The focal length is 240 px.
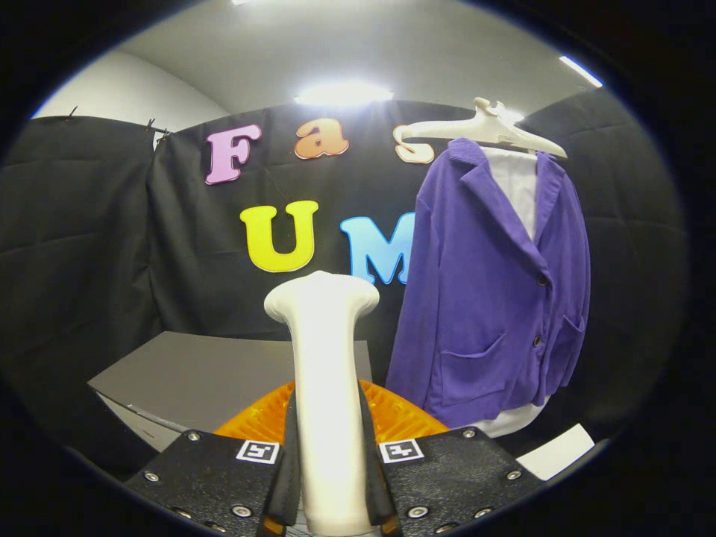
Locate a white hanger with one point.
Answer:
(488, 130)

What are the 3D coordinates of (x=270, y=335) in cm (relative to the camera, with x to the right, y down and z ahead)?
(-34.3, 30.4, 89.1)

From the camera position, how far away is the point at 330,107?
891 mm

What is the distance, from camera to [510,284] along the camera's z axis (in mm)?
332

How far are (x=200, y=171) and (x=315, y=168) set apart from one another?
498 millimetres

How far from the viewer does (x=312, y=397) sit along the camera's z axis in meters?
0.098

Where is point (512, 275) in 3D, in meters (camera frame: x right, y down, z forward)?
(0.245, 0.010, 0.330)

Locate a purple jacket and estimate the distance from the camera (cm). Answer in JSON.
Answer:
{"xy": [494, 298], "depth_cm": 33.7}

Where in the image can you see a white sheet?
[557, 451]

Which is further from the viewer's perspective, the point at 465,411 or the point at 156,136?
the point at 156,136

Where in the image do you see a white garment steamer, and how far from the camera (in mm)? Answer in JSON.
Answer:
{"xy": [324, 351], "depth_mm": 118}

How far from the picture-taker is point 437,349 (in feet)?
1.162

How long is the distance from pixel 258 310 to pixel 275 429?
887 millimetres

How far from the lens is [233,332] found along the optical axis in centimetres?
85.8

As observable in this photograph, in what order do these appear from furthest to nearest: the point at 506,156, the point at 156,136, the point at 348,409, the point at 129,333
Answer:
1. the point at 156,136
2. the point at 129,333
3. the point at 506,156
4. the point at 348,409

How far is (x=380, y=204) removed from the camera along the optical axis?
918 mm

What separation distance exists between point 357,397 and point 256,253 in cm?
88.1

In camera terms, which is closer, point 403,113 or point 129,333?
point 129,333

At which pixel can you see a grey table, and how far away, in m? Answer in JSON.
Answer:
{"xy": [197, 374], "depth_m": 0.312}

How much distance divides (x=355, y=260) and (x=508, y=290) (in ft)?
2.106

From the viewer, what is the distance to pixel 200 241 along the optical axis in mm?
813

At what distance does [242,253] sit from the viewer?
0.865m

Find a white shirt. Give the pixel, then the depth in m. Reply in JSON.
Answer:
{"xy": [517, 187], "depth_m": 0.331}
